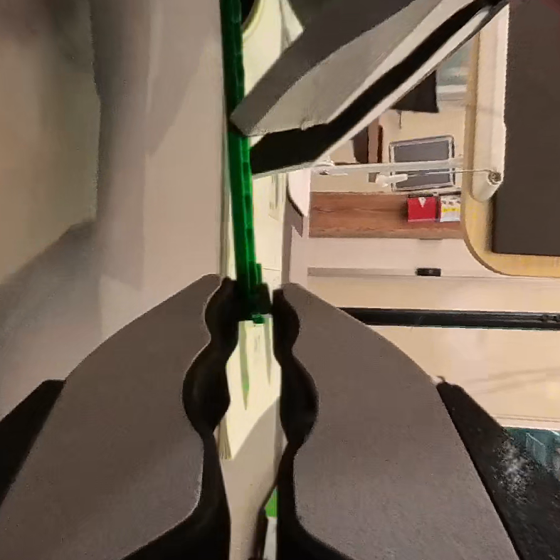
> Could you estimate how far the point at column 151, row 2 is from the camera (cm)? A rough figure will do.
about 19 cm
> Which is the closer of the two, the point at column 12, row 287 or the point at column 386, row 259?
the point at column 12, row 287
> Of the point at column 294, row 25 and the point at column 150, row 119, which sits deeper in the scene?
the point at column 294, row 25
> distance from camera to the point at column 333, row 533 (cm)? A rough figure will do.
about 7 cm
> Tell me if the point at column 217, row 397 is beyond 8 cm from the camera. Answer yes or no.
yes
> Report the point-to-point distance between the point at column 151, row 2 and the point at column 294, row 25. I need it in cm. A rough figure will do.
about 22 cm
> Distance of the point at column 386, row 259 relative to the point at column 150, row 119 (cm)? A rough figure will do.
about 377 cm
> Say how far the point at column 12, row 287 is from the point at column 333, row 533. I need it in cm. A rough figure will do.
about 8 cm
